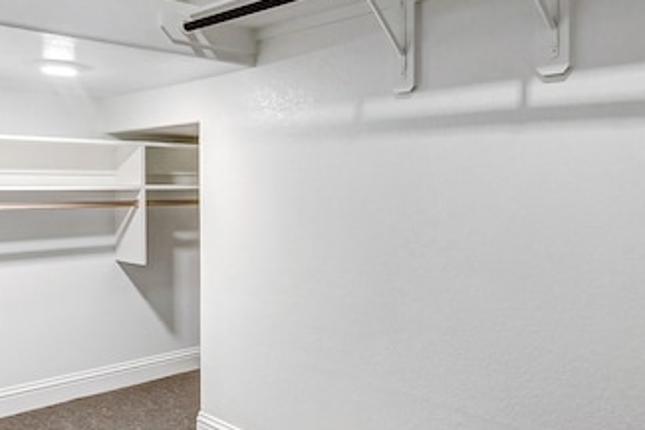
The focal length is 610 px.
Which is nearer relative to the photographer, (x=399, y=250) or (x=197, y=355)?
(x=399, y=250)

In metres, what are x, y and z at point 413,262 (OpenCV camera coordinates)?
(0.35, 0.18, 2.29)

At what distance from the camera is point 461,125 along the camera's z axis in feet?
6.89

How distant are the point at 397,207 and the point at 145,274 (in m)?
2.81

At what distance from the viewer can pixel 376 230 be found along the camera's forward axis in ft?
8.01

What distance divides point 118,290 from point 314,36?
2.60m

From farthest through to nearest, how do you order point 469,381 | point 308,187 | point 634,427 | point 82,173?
point 82,173 > point 308,187 > point 469,381 > point 634,427

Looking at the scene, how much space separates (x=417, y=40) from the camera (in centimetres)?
224

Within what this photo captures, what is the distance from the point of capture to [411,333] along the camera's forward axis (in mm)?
2314

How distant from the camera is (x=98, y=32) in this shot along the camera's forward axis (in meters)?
2.61

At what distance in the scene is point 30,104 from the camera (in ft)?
13.7

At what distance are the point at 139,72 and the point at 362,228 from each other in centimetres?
160

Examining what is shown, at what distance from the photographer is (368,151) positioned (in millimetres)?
2466

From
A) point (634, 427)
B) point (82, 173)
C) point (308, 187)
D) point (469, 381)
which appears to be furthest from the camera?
point (82, 173)

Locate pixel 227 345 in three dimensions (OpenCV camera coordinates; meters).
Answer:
(-0.48, 0.68, 3.32)

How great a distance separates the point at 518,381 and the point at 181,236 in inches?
132

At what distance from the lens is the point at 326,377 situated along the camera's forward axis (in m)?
2.71

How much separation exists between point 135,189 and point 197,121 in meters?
1.00

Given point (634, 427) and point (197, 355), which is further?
point (197, 355)

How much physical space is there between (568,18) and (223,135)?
1.96m

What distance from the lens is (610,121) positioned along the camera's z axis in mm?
1679

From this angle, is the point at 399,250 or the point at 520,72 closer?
the point at 520,72

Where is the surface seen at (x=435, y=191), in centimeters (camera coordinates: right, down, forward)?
(42, -9, 219)
